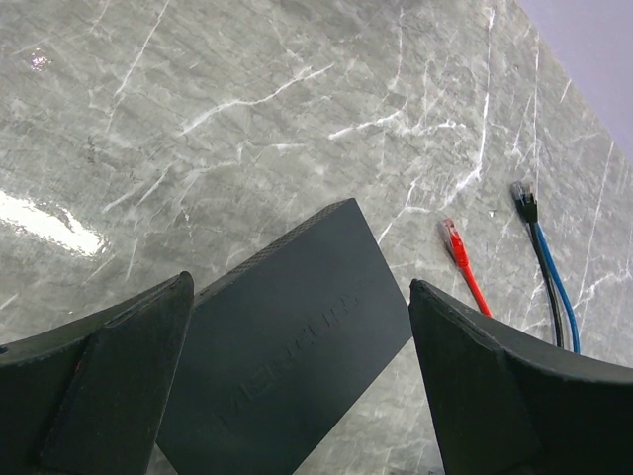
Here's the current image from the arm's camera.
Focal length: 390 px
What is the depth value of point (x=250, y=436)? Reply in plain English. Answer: The photo places point (x=250, y=436) at a depth of 18.2 cm.
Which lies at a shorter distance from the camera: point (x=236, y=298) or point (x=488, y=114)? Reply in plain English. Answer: Comparing how far point (x=236, y=298) and point (x=488, y=114) are from the camera, the nearer is point (x=236, y=298).
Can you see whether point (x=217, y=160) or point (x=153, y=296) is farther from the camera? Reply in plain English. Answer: Between point (x=153, y=296) and point (x=217, y=160), the one that lies farther from the camera is point (x=217, y=160).
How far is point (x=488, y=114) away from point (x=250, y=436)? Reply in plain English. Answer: Going straight from point (x=488, y=114) to point (x=250, y=436) covers 36.8 cm.
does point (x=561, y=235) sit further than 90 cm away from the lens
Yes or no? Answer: No
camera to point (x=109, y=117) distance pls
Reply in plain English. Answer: Looking through the camera, point (x=109, y=117) is about 18.7 cm away.
